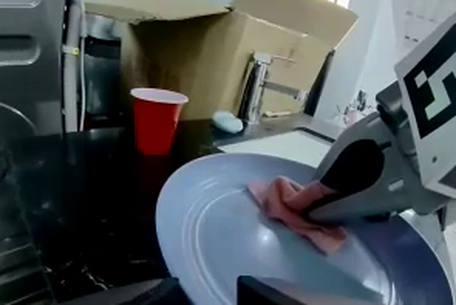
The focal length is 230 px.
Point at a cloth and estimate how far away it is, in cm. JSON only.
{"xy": [283, 202], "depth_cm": 21.9}
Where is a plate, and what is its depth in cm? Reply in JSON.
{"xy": [214, 234], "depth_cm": 19.0}
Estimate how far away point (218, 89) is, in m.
0.54
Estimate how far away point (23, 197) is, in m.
0.18
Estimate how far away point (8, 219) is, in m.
0.40
